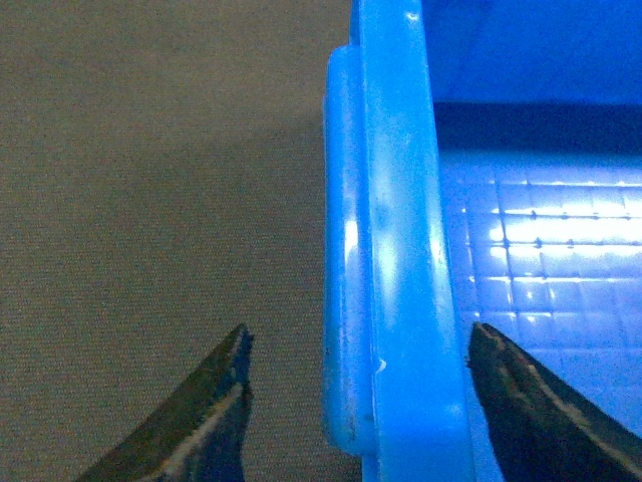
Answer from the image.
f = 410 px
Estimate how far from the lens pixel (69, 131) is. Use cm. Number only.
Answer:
27.0
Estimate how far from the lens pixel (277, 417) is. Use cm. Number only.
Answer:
20.7
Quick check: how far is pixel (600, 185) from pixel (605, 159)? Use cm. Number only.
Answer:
2.2
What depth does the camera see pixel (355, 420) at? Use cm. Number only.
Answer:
7.3
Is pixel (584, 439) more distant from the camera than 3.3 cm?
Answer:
yes
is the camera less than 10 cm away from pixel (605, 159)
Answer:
no
